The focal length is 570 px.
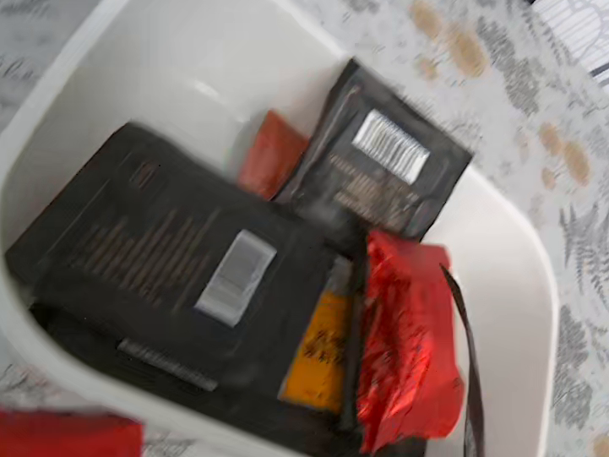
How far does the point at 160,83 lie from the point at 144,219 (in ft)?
0.213

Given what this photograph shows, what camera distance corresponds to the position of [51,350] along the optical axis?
17.5 centimetres

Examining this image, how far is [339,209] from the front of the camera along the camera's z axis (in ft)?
0.902

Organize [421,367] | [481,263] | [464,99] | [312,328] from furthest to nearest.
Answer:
[464,99] → [481,263] → [312,328] → [421,367]

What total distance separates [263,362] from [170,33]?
0.127 meters

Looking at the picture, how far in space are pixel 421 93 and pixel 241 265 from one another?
20.1cm

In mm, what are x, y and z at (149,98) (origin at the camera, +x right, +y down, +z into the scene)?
(-60, -50, 277)

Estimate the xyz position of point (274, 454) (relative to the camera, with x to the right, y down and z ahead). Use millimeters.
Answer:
(-8, 70, 195)

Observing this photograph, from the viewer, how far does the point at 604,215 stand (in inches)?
18.94

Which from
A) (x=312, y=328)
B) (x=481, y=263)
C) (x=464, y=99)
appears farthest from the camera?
(x=464, y=99)

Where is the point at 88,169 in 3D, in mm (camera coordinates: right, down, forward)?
(-74, -19, 246)

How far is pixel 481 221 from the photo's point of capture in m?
0.311

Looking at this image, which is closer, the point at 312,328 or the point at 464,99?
the point at 312,328

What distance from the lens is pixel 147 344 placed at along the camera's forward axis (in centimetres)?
22.6

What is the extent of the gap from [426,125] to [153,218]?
125 mm

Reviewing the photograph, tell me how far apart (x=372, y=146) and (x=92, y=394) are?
151 millimetres

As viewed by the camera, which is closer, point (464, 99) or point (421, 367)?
point (421, 367)

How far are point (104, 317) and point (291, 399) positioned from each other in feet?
0.248

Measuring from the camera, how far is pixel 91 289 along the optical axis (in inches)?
8.91

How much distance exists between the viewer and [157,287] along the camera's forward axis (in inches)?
9.15

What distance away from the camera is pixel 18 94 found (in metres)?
0.261

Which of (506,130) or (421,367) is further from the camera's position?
(506,130)

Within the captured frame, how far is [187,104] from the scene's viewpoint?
0.938ft
